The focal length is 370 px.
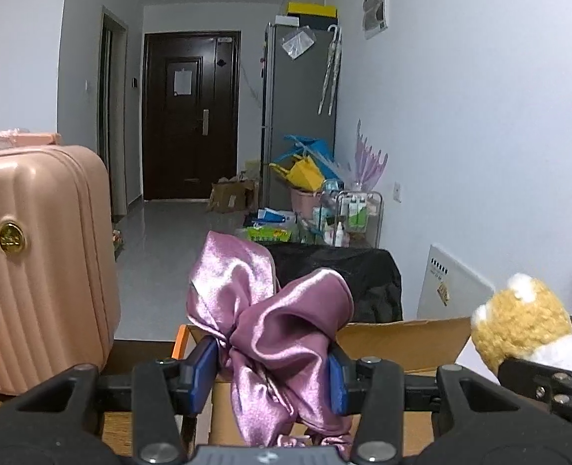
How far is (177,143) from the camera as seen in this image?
4340 millimetres

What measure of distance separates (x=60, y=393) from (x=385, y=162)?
1919mm

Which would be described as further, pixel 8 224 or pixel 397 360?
pixel 397 360

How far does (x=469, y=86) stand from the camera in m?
1.106

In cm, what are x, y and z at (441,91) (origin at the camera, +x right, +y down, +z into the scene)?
(60.8, -55.5, 129.0)

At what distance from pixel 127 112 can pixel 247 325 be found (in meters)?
4.101

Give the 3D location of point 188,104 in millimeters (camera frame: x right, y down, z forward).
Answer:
(-1163, -1560, 4223)

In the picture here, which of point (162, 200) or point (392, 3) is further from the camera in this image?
point (162, 200)

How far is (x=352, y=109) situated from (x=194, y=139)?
2.519m

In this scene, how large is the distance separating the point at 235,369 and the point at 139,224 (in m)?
3.635

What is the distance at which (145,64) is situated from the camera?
3976 millimetres

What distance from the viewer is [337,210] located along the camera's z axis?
6.159 feet

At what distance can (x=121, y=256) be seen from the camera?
105.38 inches

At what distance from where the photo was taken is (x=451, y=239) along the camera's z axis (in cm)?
125.7

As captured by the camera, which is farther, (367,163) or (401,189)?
(367,163)

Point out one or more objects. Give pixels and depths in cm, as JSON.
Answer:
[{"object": "satin scrunchie", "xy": [271, 323], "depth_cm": 12.6}]

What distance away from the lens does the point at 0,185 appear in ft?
0.695

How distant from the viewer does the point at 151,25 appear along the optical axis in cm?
379.9
